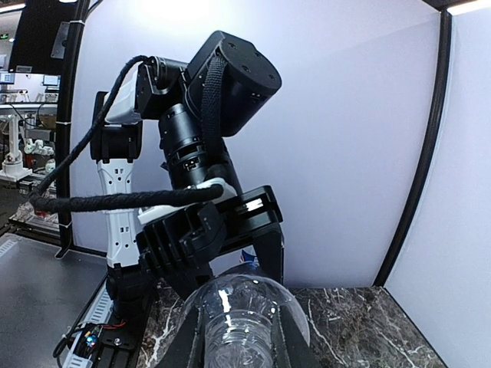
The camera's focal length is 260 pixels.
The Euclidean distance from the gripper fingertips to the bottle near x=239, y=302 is 0.3 inches.
